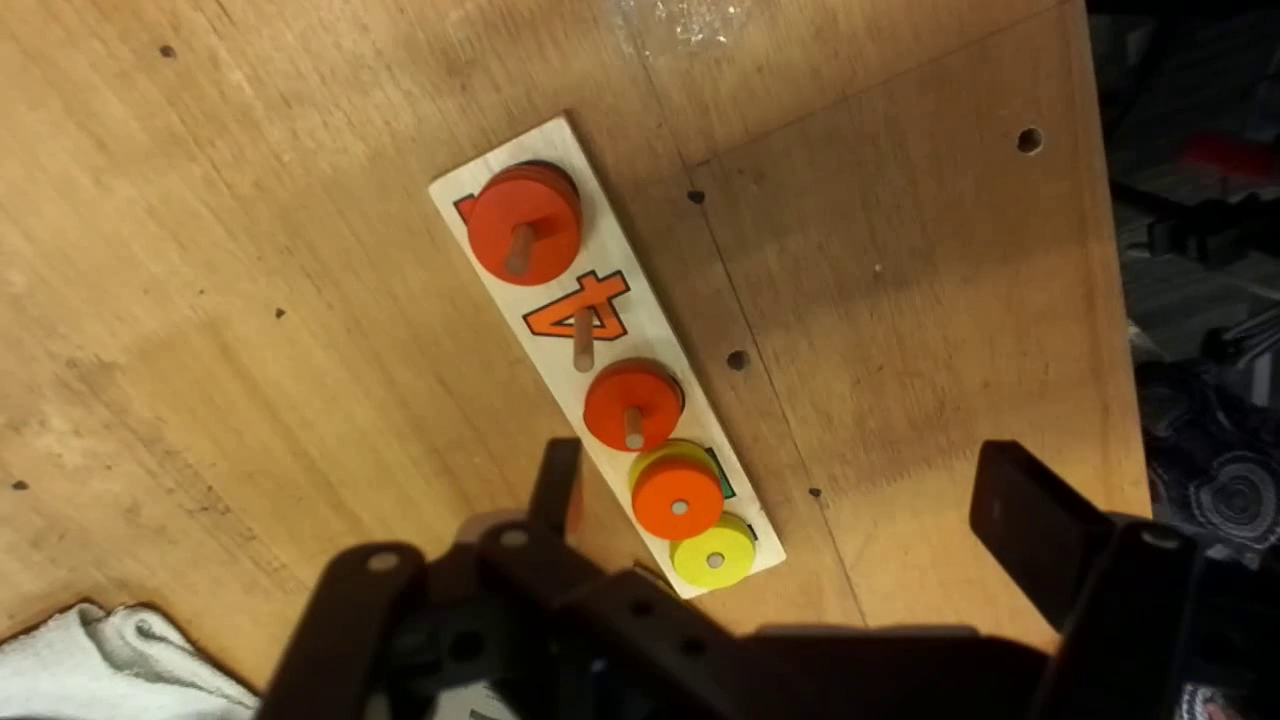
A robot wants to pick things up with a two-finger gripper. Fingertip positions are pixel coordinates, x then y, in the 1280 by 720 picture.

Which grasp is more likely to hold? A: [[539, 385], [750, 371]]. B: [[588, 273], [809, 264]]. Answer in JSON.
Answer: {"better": "A", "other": "finger_hits_object"}

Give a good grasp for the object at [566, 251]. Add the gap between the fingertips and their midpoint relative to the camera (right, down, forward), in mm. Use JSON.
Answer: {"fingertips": [[570, 425], [719, 359]], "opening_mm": 66, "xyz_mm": [0, 11, 291]}

